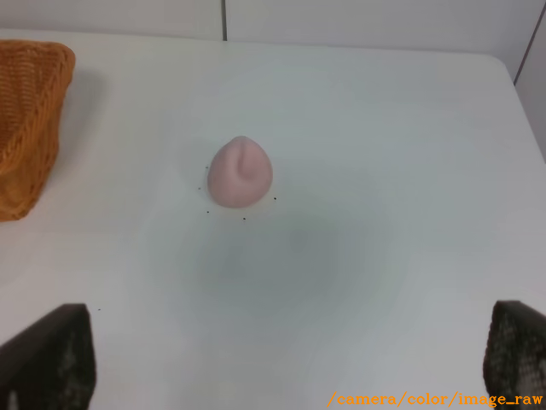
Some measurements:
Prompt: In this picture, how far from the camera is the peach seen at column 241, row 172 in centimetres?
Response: Close to 44.4 centimeters.

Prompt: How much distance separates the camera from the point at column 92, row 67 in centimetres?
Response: Close to 64.1 centimeters.

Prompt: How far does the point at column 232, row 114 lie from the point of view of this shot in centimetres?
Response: Depth: 56.7 centimeters.

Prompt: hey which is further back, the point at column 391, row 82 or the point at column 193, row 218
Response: The point at column 391, row 82, it's more distant.

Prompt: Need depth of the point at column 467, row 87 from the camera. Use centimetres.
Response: That's 59.8 centimeters.

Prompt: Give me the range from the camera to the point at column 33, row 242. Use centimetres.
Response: Close to 43.6 centimeters.

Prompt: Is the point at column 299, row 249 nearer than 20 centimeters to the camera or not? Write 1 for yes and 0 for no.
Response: 0

